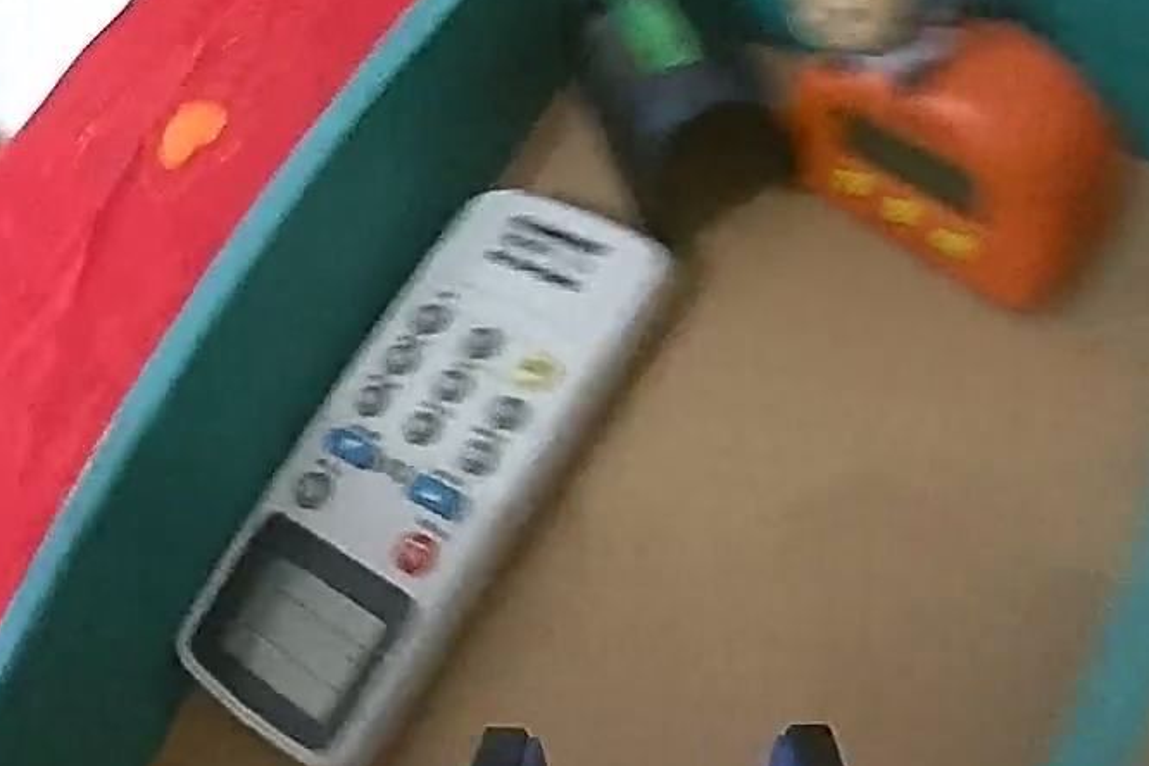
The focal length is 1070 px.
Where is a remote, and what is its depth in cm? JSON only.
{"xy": [340, 592], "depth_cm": 21.5}
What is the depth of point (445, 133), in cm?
23.8
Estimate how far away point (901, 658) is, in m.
0.201
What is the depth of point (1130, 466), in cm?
20.5
